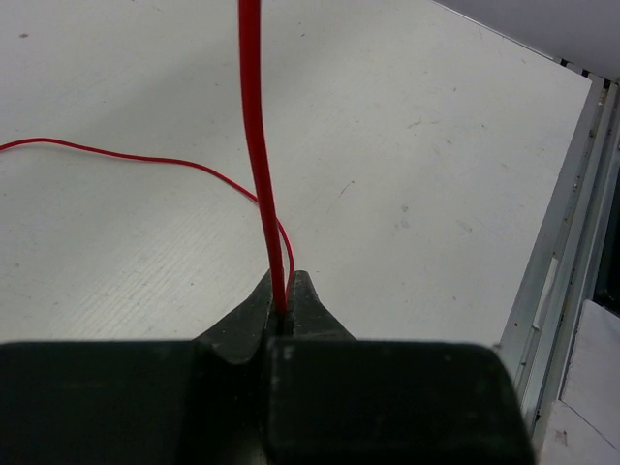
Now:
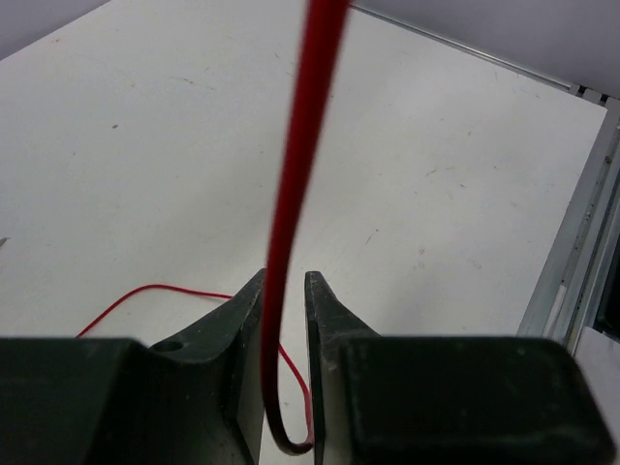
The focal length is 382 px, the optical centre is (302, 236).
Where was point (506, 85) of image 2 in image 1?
[491, 47]
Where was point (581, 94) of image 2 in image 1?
[564, 66]
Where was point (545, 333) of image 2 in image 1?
[539, 308]
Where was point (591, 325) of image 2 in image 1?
[591, 299]
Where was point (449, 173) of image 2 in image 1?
[433, 128]
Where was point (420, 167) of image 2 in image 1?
[403, 118]
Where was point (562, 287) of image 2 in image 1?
[554, 259]
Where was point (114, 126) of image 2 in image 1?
[23, 35]
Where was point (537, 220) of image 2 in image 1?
[528, 184]
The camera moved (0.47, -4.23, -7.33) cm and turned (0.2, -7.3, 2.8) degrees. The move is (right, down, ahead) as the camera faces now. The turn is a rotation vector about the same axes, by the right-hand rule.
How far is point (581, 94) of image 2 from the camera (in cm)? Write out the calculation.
In image 1: (564, 66)
Lens distortion: small
Corrected for the turn = (564, 66) rotated by (-0.2, 7.3, -2.8) degrees = (632, 35)
Parallax in y = 35 − 94 = -59 px
Pixels from centre = 35 − 236 = -201 px
Depth = (focal length × move down − pixels from centre × move ahead) / parallax = (382 × (-4.23) − (-201) × (-7.33)) / (-59) = (-1615.86 − 1473.33) / (-59) = -3089.19 / (-59) = 52.4 cm
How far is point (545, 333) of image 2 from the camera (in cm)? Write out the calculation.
In image 1: (539, 308)
Lens distortion: small
Corrected for the turn = (539, 308) rotated by (-0.2, 7.3, -2.8) degrees = (617, 302)
Parallax in x = 617 − 545 = 72 px
Pixels from centre = 617 − 302 = 315 px
Depth = (focal length × move right − pixels from centre × move ahead) / parallax = (382 × 0.47 − 315 × (-7.33)) / 72 = (179.54 − (-2308.95)) / 72 = 2488.49 / 72 = 34.6 cm
